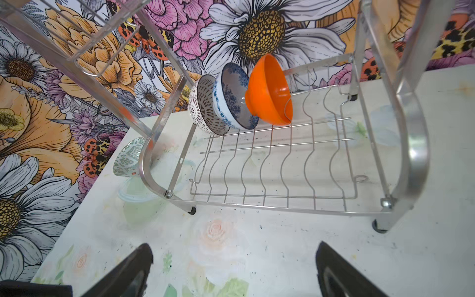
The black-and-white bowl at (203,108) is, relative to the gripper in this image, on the left.
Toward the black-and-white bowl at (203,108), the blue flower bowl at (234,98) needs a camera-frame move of 5.8 cm to the left, 3.4 cm down and 5.0 cm back.
